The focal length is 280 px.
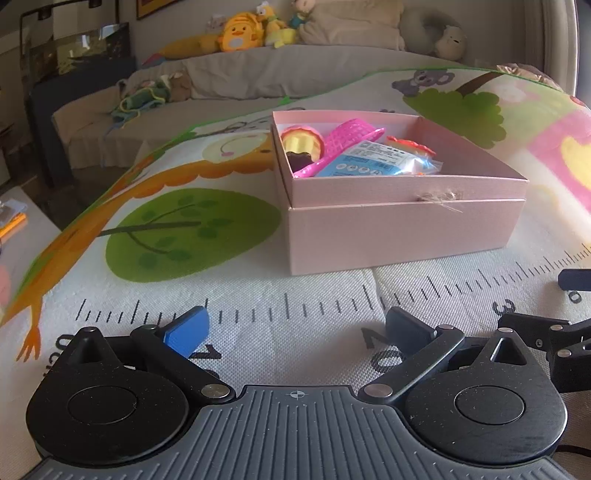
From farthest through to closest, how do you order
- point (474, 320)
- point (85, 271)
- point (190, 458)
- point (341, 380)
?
point (85, 271)
point (474, 320)
point (341, 380)
point (190, 458)

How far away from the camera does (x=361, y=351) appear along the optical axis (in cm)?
13.5

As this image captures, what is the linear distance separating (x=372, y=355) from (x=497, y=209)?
14.6cm

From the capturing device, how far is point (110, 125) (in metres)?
1.086

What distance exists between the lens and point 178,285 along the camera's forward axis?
0.174 metres

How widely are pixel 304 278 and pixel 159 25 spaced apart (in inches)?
93.23

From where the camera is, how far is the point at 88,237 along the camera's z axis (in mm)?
223

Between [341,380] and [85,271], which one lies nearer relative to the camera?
[341,380]

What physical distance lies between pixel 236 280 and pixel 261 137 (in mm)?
323

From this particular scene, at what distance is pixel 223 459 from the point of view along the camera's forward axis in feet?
0.129

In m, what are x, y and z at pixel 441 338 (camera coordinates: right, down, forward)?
(0.051, 0.034, 0.084)

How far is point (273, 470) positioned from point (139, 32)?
8.797ft

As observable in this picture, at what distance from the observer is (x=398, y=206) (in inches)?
6.11

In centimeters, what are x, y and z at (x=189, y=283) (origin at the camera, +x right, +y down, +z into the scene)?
(-7.2, 2.7, 17.6)

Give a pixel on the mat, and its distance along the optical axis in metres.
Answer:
(259, 295), 0.168 metres

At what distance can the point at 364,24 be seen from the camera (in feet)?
2.943

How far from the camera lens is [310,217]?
153 millimetres

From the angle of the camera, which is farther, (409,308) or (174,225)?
(174,225)
